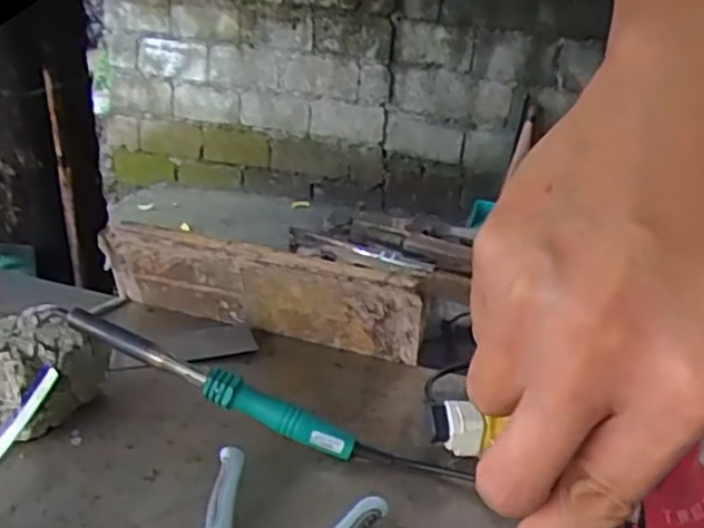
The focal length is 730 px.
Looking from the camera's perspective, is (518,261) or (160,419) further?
(160,419)

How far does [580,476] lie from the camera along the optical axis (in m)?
0.204

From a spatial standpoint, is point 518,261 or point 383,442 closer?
point 518,261

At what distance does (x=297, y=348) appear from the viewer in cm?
73.1

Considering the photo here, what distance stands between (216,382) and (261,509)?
0.103 meters

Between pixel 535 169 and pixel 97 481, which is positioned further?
pixel 97 481

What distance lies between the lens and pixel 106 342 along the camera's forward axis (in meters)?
0.584

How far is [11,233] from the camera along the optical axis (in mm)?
1534

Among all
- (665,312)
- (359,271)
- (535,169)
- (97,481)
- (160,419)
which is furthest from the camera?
(359,271)

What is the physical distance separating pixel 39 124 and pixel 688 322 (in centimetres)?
155.7

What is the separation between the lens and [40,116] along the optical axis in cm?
151.3

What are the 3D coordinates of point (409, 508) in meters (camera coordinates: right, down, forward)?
(0.042, 0.181, 0.540)

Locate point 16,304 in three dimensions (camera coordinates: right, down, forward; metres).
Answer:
(-0.340, 0.041, 0.741)

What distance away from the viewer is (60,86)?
152.9 cm

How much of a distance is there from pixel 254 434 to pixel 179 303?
20.8cm

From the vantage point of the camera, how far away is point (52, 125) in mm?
1541

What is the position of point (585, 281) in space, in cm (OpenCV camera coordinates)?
(5.9, 0.4, 18.6)

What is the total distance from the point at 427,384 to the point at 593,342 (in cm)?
50.9

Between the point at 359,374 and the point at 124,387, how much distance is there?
21.5cm

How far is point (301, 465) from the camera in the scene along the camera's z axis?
58.3 centimetres

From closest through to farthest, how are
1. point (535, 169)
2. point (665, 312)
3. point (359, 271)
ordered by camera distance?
1. point (665, 312)
2. point (535, 169)
3. point (359, 271)

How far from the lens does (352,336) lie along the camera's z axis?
2.373 feet
